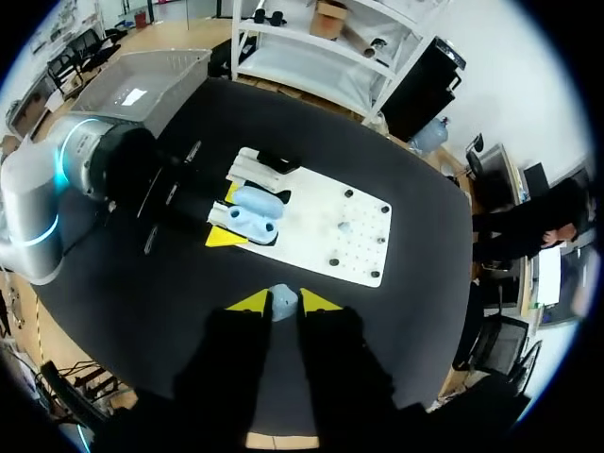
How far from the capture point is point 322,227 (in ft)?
1.010

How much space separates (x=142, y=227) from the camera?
0.249 meters

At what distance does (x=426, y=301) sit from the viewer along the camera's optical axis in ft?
1.052

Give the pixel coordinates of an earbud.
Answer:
[282,301]

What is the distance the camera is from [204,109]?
33.0 centimetres

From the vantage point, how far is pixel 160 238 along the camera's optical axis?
0.830 feet

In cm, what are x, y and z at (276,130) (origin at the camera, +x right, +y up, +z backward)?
(-2.7, 16.8, -34.7)

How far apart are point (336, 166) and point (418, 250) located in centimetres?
24.0

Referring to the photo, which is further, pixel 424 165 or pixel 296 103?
pixel 424 165

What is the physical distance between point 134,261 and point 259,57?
178.7 cm

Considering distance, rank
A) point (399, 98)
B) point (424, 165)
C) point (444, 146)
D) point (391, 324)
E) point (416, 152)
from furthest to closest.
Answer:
point (444, 146) > point (416, 152) > point (399, 98) > point (424, 165) > point (391, 324)

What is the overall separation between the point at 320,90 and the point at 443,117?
1.200m

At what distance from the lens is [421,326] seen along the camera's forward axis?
0.304 metres

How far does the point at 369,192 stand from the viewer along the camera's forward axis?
1.158 feet

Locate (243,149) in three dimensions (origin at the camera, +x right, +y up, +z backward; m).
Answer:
(-0.078, 0.119, -0.316)

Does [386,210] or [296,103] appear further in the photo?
[296,103]

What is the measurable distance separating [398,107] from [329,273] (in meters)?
1.560

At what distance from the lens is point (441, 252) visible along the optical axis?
1.189 feet
